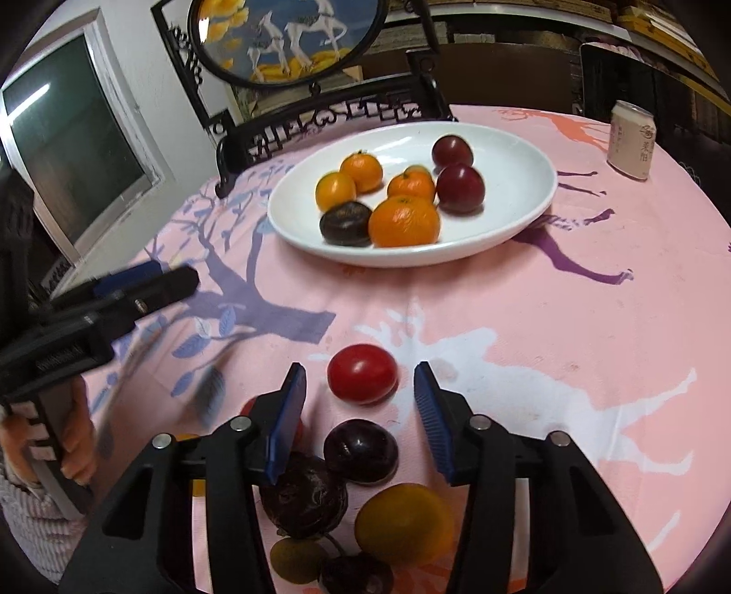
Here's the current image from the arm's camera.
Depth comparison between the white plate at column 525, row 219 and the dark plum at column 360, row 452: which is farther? The white plate sits farther back.
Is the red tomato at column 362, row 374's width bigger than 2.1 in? no
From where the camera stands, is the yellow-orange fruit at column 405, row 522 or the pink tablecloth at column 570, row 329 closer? The yellow-orange fruit, I think.
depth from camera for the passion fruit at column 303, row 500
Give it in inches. It's 3.6 in away.
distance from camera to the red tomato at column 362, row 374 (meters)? 0.121 m from the camera.
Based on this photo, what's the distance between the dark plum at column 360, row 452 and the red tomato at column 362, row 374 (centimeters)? Just about 3.5 cm.
